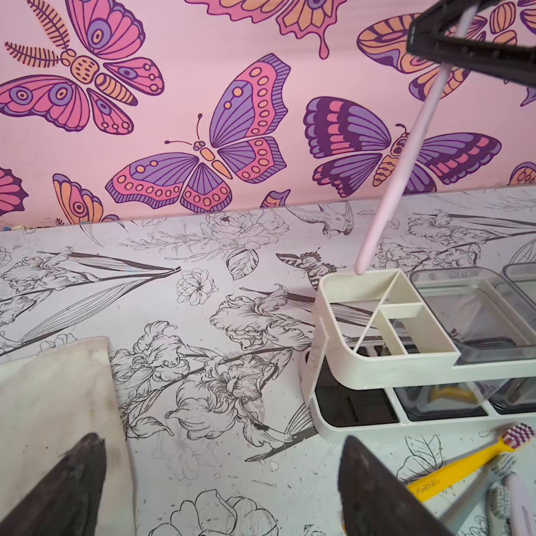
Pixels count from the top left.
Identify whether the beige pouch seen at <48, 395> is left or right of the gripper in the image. Easy: left.
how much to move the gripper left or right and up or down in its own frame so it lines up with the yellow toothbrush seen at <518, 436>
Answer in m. Move 0.25 meters right and 0.14 meters down.
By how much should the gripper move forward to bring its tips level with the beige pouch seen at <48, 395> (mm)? Approximately 157 millimeters.
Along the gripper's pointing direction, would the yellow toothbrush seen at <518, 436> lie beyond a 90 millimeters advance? yes
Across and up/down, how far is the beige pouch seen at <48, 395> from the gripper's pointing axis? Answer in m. Move the gripper 0.17 meters left and 0.15 meters down.
